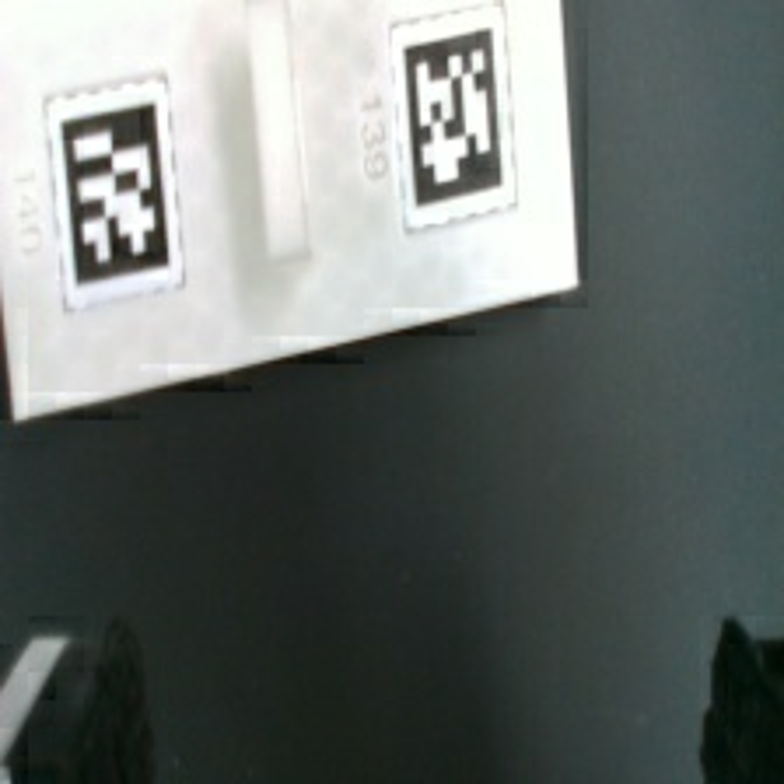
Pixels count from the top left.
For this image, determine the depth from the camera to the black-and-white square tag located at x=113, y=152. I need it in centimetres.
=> 12 centimetres
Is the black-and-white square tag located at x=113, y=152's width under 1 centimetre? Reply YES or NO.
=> NO
